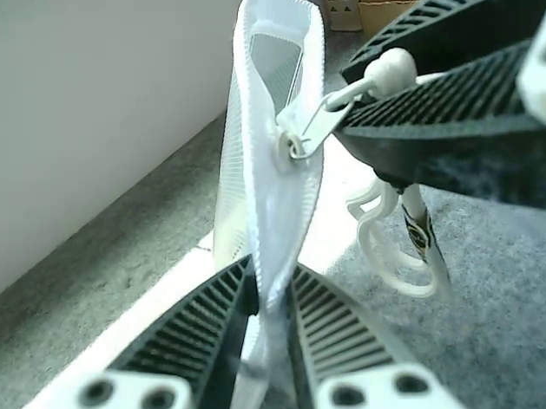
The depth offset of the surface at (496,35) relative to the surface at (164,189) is -321 mm.
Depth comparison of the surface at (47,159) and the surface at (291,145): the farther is the surface at (47,159).
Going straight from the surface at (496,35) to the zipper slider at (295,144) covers 66 mm.
